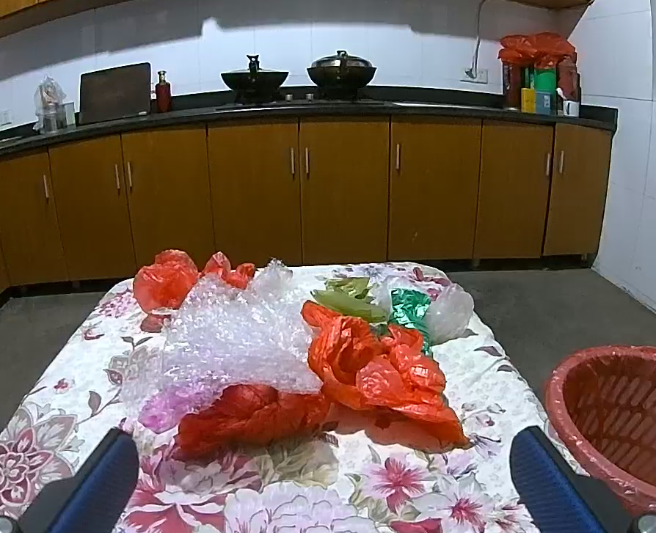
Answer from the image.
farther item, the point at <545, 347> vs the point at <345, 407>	The point at <545, 347>
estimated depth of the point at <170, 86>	2.1 m
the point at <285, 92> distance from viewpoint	2.1 m
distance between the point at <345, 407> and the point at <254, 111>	1.5 m
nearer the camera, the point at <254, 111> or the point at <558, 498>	The point at <558, 498>
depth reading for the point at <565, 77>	2.0 m
